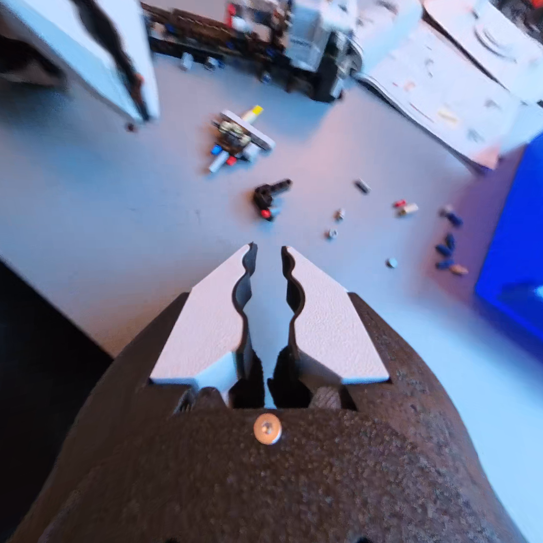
From the camera, how far is the spot at pixel x=329, y=249? Give it in cm.
Answer:
Approx. 19.8 centimeters.
From the camera, how far is the spot at pixel x=501, y=230? Give it in cm.
Answer:
Approx. 23.4 centimeters.
From the camera, how far is the spot at pixel x=450, y=501? Give it in cm.
Answer:
Approx. 4.0 centimeters.
From the camera, how far is the spot at pixel x=66, y=411? Give it in cm.
Answer:
Approx. 13.1 centimeters.
From the camera, how far is the spot at pixel x=7, y=327? Give it in cm.
Answer:
Approx. 14.0 centimeters.
From the camera, how far is the spot at pixel x=297, y=84? Give it in cm.
Answer:
Approx. 24.8 centimeters.
